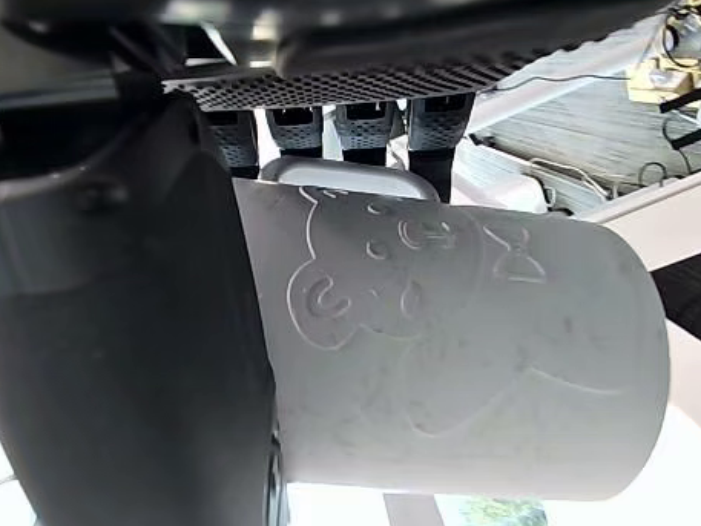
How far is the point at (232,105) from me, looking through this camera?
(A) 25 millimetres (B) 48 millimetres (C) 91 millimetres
(C) 91 millimetres
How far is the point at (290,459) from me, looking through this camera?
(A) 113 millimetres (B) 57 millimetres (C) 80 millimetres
(C) 80 millimetres
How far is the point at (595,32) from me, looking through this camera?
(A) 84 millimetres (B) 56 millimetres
(B) 56 millimetres
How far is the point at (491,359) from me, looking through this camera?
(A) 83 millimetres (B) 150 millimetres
(A) 83 millimetres
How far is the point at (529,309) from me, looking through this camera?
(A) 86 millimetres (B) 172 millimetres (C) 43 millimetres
(A) 86 millimetres
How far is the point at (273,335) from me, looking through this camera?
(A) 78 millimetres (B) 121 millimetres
(A) 78 millimetres
